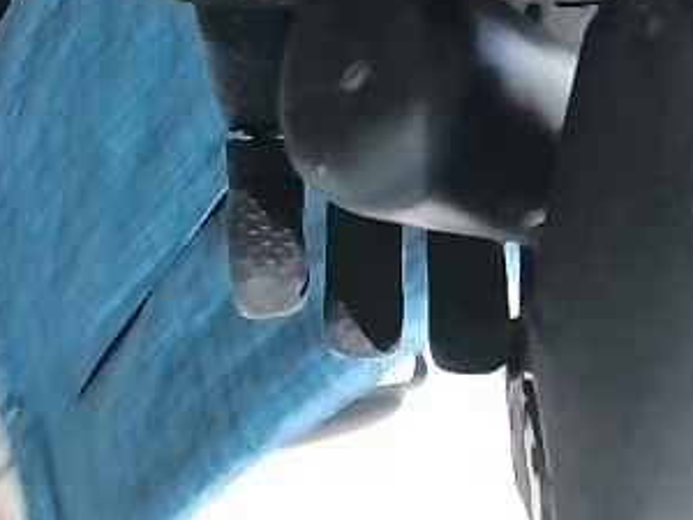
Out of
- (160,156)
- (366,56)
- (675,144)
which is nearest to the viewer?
(675,144)

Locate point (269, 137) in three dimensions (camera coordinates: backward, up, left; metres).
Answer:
(-0.132, 0.023, 0.014)

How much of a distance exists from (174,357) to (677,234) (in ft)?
0.801

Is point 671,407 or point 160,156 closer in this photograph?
point 671,407

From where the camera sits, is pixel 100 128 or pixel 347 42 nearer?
pixel 347 42

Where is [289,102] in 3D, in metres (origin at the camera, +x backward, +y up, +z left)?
(-0.084, 0.019, 0.006)

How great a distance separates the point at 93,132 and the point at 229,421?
16.9cm

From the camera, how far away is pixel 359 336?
0.136m

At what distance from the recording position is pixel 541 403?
0.254 feet

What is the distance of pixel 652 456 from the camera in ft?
0.204

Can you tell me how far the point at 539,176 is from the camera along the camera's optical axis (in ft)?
0.264

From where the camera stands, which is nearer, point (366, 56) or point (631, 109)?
point (631, 109)

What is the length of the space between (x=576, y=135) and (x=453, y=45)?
0.057ft

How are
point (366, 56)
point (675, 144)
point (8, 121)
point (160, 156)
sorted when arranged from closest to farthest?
point (675, 144), point (366, 56), point (160, 156), point (8, 121)

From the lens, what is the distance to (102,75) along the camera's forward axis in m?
0.341

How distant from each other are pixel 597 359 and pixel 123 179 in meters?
0.283

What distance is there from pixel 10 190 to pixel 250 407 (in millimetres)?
245

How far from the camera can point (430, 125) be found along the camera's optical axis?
0.242ft

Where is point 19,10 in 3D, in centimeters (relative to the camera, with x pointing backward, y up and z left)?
(-42.7, 14.4, 18.5)

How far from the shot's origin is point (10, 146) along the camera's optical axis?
16.50 inches

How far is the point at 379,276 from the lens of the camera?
0.440 ft

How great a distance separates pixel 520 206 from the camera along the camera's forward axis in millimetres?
83
